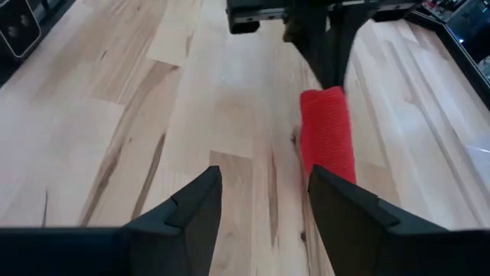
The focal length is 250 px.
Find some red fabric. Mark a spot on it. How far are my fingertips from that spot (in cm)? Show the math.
Where the fingertips would meet: at (268, 178), depth ≈ 10.9 cm
Red fabric: at (327, 152), depth ≈ 20.7 cm
Forward = object depth - fingertip depth = 20.7 - 10.9 = 9.8 cm
Right of the fingertips ≈ 5.8 cm
Down from the fingertips ≈ -0.5 cm
Distance = sqrt(forward^2 + right^2 + down^2) = sqrt(9.8^2 + 5.8^2 + (-0.5)^2) = 11.4 cm
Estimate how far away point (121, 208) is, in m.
0.189
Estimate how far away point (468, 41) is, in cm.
256.4
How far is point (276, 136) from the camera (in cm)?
27.8
